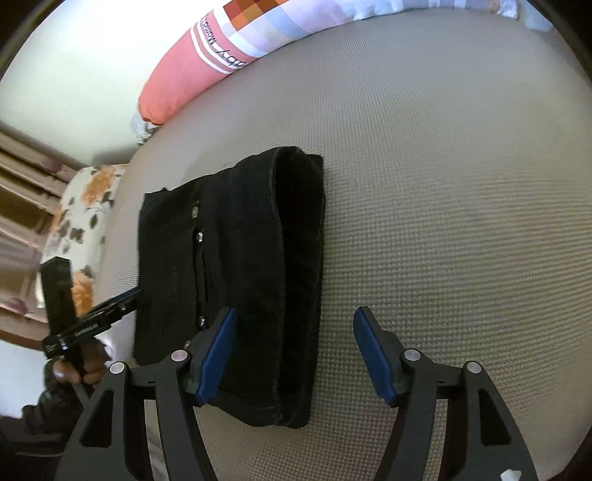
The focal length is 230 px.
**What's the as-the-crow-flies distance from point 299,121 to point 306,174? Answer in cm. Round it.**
About 11 centimeters apart.

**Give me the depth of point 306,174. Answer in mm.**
It's about 137 millimeters away.

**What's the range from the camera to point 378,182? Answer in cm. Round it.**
Close to 15 centimeters.

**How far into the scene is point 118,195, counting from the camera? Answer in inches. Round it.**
It's 23 inches away.

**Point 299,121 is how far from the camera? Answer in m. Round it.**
0.21 meters from the camera.

